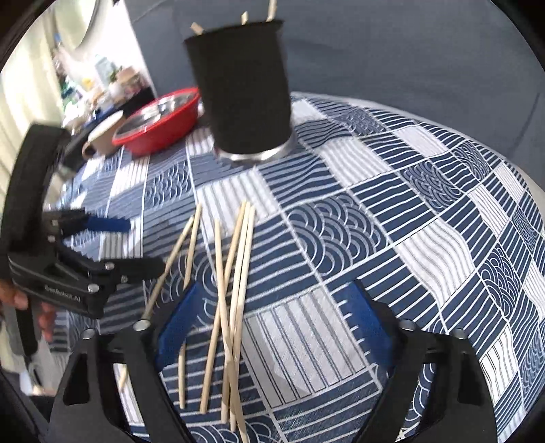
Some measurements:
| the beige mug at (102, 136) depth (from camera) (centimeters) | 29.5 |
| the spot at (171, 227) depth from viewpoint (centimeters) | 20.3 |
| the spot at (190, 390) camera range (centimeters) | 11.3 |
